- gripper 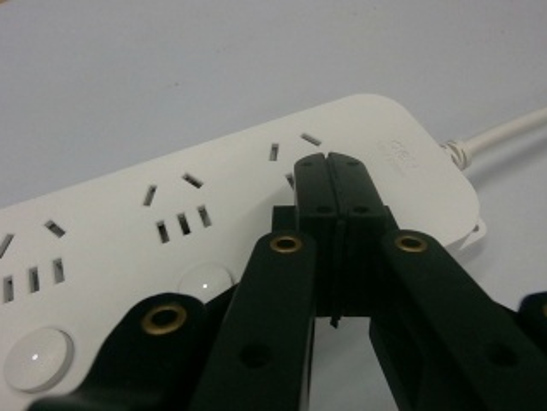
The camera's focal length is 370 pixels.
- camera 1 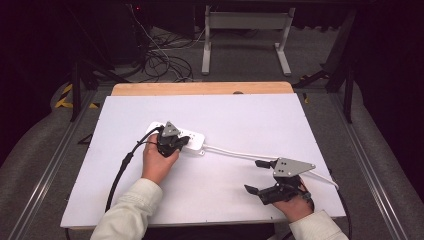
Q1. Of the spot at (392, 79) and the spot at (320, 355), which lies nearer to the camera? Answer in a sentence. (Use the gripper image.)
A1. Comparing how far the spot at (392, 79) and the spot at (320, 355) are from the camera, the nearer is the spot at (320, 355).

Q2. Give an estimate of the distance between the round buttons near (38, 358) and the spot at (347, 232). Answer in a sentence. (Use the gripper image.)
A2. Measured point to point, the round buttons near (38, 358) and the spot at (347, 232) are 0.080 meters apart.

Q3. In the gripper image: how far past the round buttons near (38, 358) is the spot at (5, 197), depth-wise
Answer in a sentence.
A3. The depth offset of the spot at (5, 197) relative to the round buttons near (38, 358) is 0.067 meters.

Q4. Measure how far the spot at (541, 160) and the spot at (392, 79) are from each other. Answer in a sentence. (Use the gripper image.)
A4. Going straight from the spot at (541, 160) to the spot at (392, 79) covers 0.080 meters.

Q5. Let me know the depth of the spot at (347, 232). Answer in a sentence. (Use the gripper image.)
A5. The camera is separated from the spot at (347, 232) by 0.079 meters.

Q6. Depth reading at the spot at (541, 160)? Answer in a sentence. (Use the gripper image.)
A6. The photo places the spot at (541, 160) at a depth of 0.155 meters.

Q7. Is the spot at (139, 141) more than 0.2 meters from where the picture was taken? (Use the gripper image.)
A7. no

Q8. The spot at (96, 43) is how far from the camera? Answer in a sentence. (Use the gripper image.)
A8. Relative to the camera, the spot at (96, 43) sits at a depth of 0.216 meters.

